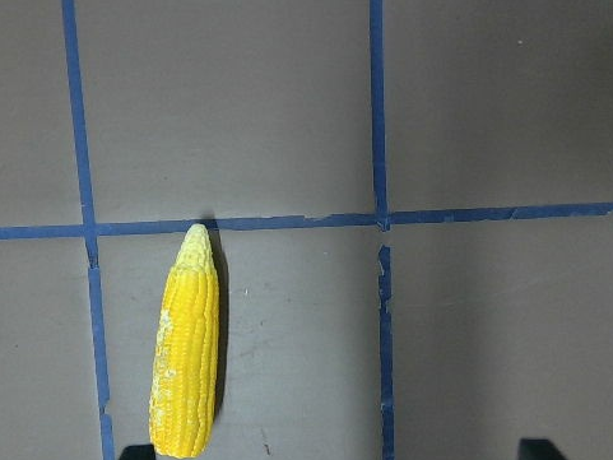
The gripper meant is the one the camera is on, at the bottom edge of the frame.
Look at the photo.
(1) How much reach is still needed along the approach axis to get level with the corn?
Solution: About 282 millimetres.
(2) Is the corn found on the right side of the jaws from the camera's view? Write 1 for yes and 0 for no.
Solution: 0
